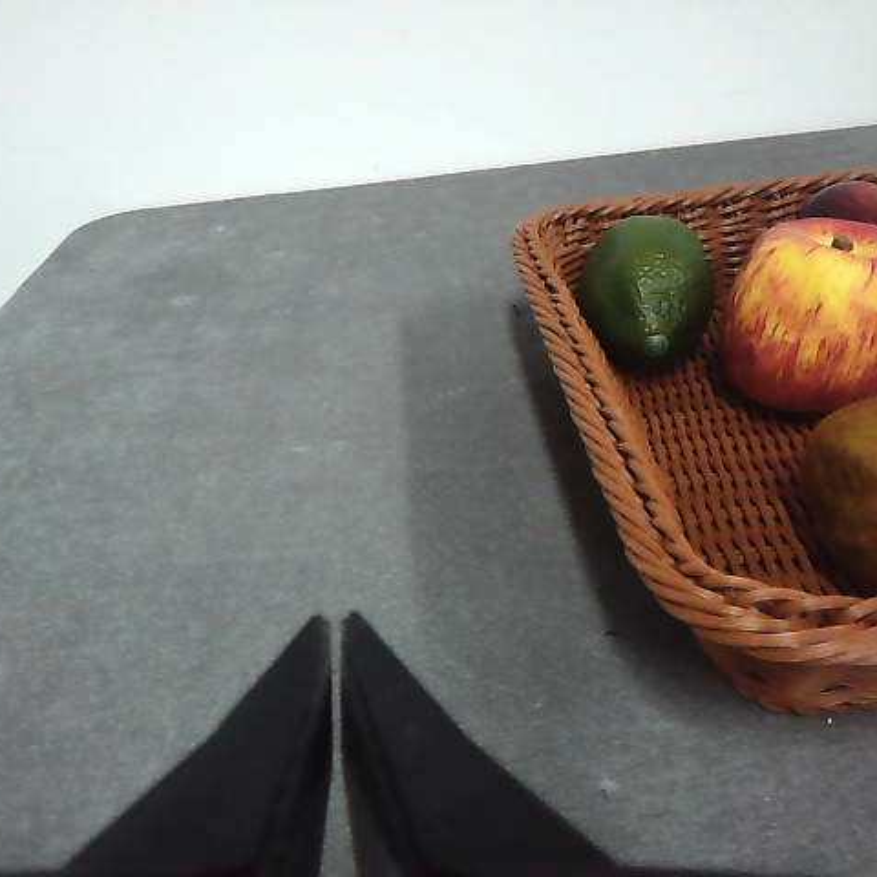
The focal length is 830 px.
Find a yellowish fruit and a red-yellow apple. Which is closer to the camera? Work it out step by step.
Yellowish fruit: pixel (857, 490), depth: about 24.5 cm
Red-yellow apple: pixel (821, 311), depth: about 29.4 cm
Depths: 24.5 < 29.4
Closer to the camera: yellowish fruit
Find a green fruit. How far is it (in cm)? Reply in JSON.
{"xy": [647, 282], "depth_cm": 34.9}
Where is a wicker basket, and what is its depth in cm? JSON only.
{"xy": [689, 550], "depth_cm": 20.8}
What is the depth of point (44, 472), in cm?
39.1
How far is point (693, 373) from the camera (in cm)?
36.6
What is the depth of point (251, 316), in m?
0.510
